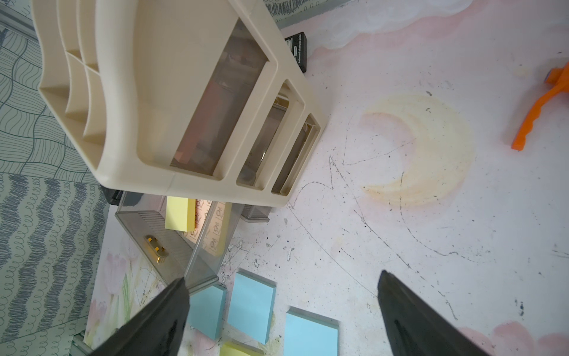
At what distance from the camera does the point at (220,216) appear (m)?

0.227 meters, roughly.

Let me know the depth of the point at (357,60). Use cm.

32.9 centimeters, roughly.

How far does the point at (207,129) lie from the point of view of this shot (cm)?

About 17.0 centimeters from the camera.

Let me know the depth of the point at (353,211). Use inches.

11.4 inches, roughly.

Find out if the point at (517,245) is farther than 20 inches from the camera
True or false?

false

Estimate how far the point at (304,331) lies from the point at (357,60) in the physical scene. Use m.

I'd say 0.397 meters.

